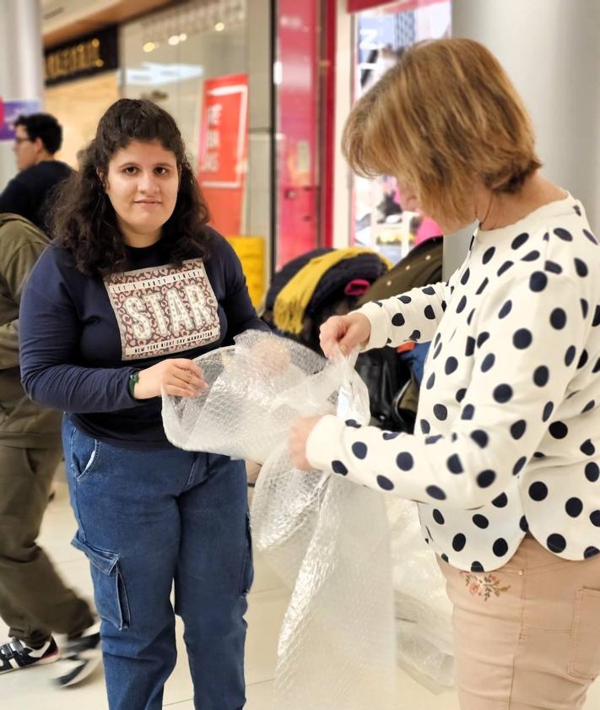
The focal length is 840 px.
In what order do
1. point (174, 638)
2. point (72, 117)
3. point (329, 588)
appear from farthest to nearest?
point (72, 117)
point (174, 638)
point (329, 588)

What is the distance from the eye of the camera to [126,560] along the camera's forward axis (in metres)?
1.70

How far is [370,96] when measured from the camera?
1149 mm

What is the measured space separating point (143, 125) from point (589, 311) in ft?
3.24

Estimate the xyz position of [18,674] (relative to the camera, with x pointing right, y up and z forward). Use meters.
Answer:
(-0.86, -0.97, 2.56)

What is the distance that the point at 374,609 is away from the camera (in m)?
1.56

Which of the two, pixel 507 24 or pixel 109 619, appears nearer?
pixel 109 619

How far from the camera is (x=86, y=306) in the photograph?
1.65 metres

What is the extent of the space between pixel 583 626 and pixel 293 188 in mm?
5984

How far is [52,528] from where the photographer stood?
149 inches

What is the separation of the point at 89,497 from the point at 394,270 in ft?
6.31

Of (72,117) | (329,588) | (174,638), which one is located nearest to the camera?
(329,588)

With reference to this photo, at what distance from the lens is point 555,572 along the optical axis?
120 centimetres

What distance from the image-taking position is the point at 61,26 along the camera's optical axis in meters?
10.2

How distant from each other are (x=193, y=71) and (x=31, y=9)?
7.84 ft

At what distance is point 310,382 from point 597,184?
3.65 feet

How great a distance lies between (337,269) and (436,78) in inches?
101

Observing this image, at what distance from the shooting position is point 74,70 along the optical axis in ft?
36.6

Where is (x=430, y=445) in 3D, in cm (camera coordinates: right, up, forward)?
(17, -12, 108)

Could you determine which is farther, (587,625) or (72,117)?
(72,117)

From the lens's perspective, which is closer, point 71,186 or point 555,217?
point 555,217

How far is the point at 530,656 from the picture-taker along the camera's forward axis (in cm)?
122

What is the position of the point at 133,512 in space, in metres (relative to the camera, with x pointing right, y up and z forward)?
(-0.33, -0.32, 1.69)
